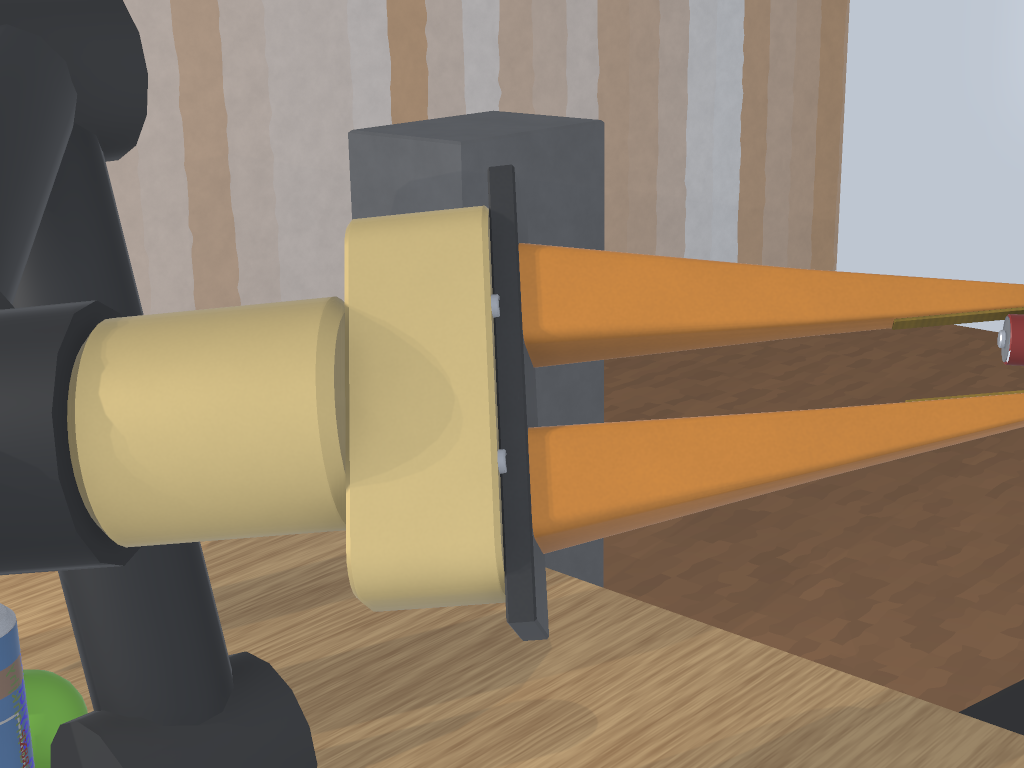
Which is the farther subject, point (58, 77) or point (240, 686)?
point (240, 686)

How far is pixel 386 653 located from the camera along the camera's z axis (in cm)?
95.6

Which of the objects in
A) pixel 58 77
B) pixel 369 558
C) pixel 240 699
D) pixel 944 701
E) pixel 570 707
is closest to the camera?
pixel 369 558

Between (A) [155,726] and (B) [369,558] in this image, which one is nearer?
(B) [369,558]

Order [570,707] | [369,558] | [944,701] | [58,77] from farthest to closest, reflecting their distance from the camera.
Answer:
[944,701]
[570,707]
[58,77]
[369,558]

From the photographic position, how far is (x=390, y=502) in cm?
29.2

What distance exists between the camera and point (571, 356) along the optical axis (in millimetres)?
315

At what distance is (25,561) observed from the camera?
1.014ft

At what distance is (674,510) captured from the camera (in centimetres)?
29.7

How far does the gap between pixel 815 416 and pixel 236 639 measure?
2.444 feet

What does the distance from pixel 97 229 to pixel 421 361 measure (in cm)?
32.5

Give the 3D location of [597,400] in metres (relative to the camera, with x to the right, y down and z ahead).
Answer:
(0.136, 0.026, 2.316)

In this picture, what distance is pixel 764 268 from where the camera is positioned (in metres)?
0.307

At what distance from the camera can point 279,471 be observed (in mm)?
293

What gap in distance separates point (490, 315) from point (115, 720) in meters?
0.356

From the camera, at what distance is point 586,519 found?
11.47 inches

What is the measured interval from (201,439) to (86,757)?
0.344 meters

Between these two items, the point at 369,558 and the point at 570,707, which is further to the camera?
the point at 570,707

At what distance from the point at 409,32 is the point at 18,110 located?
13.177 ft

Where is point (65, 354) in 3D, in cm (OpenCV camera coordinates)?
(-9.2, -0.6, 30.2)

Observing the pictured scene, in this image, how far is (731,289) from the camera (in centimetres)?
30.5

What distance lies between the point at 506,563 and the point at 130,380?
0.279ft

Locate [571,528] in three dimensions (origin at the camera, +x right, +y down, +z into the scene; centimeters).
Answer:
(1.2, 2.9, 29.2)
